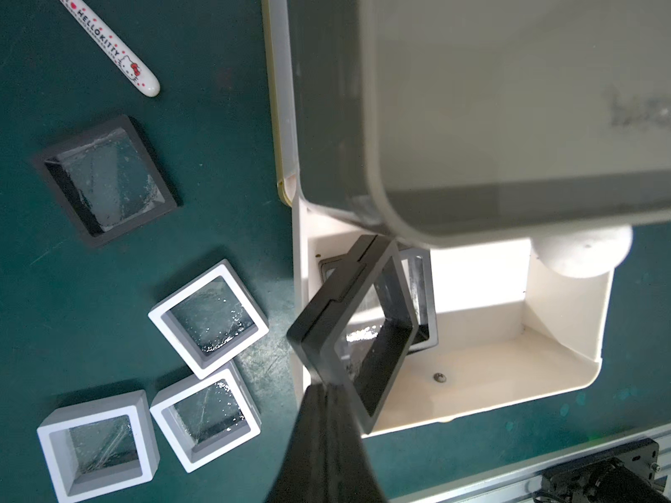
Q1. how much farther is the point at x=495, y=461 compared to the point at x=156, y=328
Measure in inches.
A1. 4.7 inches more distance.

Q2. whats closer to the camera the point at x=496, y=400 or the point at x=88, y=397
A2. It looks like the point at x=496, y=400 is nearer.

Q3. How far away does the point at x=143, y=140 sit from the point where this was shot in inches?
A3. 8.3 inches from the camera.

Q4. Is the point at x=67, y=264 more distant from the camera than 5 inches?
A4. Yes.

